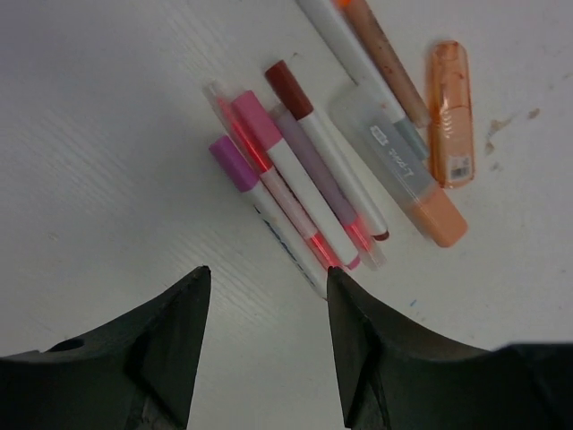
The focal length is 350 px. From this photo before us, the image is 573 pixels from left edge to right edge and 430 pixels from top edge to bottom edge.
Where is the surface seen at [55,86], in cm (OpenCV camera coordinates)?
(-11.2, -6.2, 16.4)

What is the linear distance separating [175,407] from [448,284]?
0.215m

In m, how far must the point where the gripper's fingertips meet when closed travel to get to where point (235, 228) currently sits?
0.064

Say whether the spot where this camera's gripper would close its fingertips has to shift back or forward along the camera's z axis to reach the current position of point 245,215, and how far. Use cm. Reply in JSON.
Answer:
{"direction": "forward", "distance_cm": 5.6}

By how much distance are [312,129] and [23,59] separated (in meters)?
0.140

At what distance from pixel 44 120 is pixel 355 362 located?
0.581ft

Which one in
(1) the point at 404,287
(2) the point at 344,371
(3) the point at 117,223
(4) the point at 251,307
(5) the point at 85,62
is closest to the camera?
(2) the point at 344,371

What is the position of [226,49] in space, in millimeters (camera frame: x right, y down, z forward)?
(-34, -86, 177)

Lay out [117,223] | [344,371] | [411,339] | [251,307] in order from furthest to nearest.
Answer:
[251,307]
[117,223]
[344,371]
[411,339]

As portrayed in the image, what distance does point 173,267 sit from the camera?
0.202 meters

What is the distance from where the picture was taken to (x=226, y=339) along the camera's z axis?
22.3 cm

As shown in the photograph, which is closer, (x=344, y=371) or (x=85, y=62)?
(x=344, y=371)

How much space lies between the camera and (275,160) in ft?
0.629

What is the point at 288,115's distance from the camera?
0.613ft

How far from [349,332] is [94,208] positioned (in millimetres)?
151

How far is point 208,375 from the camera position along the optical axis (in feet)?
0.745

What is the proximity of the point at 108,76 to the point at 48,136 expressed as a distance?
1.64 inches

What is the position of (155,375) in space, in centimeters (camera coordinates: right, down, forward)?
(-3.4, 3.9, 8.6)

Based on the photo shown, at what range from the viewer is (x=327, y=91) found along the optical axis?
0.195m

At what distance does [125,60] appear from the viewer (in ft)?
0.551

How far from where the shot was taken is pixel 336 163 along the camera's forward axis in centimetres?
20.0

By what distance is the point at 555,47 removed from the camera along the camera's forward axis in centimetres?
22.4

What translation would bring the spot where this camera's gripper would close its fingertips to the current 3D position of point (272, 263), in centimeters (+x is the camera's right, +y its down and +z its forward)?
(-0.4, 0.4, 6.8)

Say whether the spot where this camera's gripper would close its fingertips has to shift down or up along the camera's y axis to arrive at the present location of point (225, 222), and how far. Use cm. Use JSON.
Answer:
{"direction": "up", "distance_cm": 2.2}

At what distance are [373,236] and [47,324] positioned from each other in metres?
0.199

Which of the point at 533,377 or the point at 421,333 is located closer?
the point at 533,377
